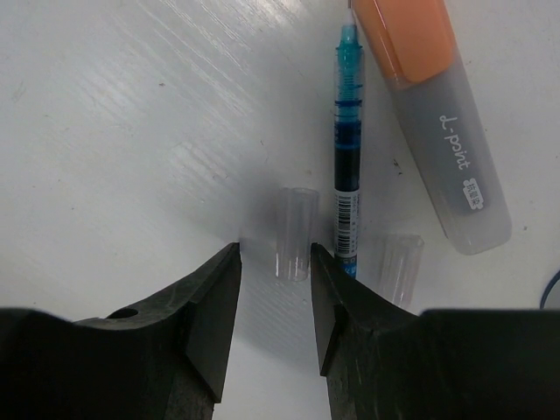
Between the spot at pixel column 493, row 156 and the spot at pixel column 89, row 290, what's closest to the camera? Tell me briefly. The spot at pixel column 493, row 156 is nearer.
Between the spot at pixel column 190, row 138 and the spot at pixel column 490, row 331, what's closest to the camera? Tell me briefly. The spot at pixel column 490, row 331 is nearer.
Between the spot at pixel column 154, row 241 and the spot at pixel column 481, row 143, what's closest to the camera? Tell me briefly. The spot at pixel column 481, row 143 is nearer.
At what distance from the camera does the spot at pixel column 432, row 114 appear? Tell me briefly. That's 111 millimeters.
